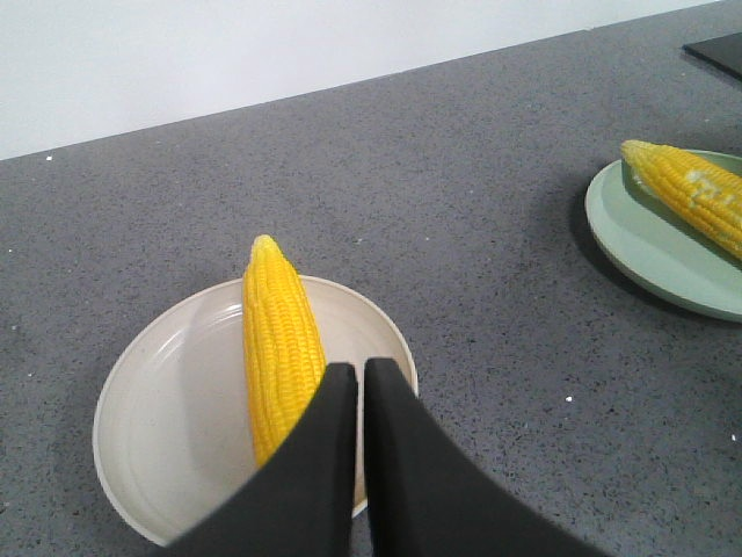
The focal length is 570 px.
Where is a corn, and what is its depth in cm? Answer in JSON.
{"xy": [284, 354], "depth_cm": 34.3}
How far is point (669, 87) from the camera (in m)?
0.659
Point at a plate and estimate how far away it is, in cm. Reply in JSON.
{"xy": [171, 426], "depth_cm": 36.1}
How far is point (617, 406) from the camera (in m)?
0.366
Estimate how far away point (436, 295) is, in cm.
44.3
